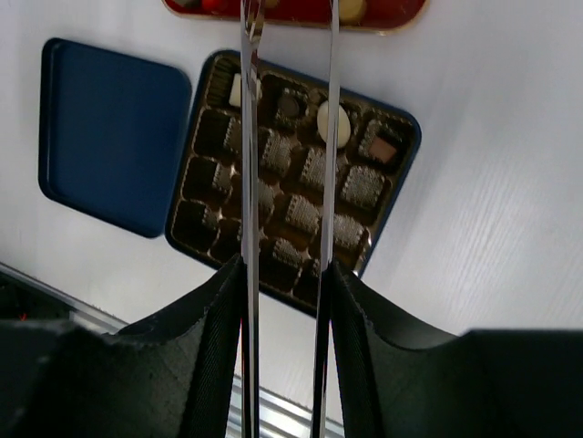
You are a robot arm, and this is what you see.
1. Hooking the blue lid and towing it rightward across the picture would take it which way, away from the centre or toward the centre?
toward the centre
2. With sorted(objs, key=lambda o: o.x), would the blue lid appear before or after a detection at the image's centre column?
before
